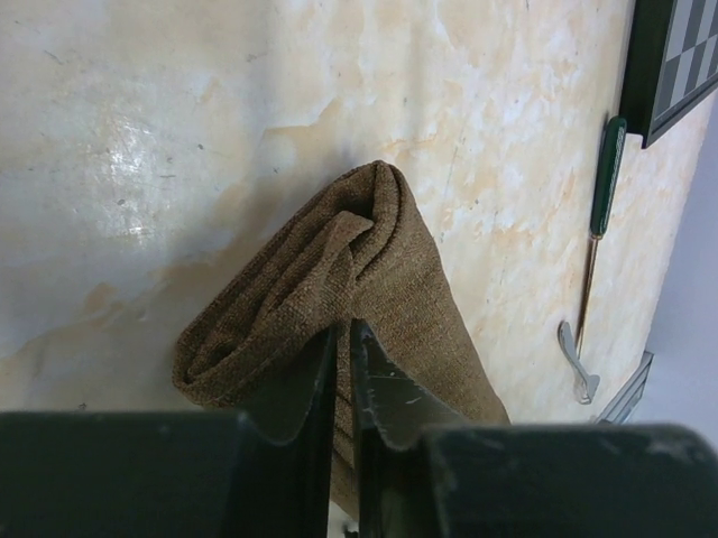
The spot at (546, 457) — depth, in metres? It's 0.032 m away.
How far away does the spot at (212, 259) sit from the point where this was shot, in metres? Somewhere near 0.121 m.
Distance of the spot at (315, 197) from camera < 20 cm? Yes
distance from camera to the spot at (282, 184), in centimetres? About 13.2 cm.
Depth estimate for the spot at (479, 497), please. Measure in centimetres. It's 3.0 cm away.
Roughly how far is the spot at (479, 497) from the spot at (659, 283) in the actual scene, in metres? I get 0.713 m.
